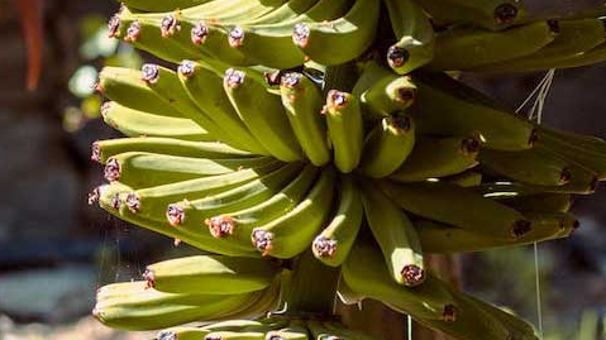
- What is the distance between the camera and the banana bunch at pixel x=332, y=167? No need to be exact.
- 1.3m
